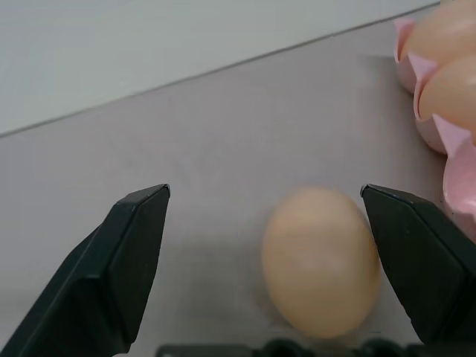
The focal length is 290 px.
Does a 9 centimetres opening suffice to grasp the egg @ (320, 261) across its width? yes
